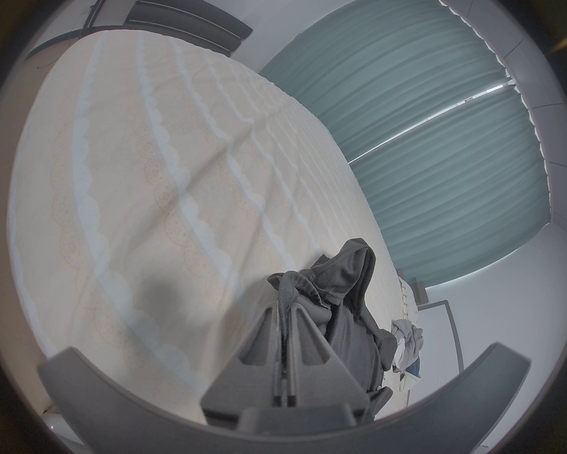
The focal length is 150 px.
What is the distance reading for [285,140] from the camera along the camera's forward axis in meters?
0.319

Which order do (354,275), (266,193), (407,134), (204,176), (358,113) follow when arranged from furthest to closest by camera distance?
1. (358,113)
2. (407,134)
3. (266,193)
4. (354,275)
5. (204,176)

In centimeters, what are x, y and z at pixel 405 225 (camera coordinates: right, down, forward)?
(124.7, -1.8, 129.8)

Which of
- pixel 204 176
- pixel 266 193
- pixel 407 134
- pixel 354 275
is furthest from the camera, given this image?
pixel 407 134

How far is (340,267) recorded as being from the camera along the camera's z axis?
0.525 ft

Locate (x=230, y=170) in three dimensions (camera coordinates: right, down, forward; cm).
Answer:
(-6.0, -6.4, 16.4)

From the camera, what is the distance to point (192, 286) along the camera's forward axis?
0.320 feet

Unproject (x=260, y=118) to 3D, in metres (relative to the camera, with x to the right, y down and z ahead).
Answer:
(-0.045, -0.220, 0.271)

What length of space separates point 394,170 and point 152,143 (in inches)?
65.76

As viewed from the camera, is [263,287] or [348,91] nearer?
[263,287]

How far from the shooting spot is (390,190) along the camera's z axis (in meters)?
1.279

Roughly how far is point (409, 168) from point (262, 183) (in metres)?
1.586

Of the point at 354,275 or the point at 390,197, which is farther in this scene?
the point at 390,197

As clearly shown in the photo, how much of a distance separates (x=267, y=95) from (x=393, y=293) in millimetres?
1132

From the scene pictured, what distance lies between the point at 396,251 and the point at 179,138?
191.2 centimetres

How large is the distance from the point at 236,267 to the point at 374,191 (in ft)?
5.274

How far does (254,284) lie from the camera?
0.453 ft

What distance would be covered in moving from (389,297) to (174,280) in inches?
33.67

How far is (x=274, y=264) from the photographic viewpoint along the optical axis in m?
0.167

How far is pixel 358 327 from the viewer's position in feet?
0.815

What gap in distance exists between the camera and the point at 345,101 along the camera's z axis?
118.1cm

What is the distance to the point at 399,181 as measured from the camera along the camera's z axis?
3.955 feet

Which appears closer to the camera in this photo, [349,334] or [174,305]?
[174,305]
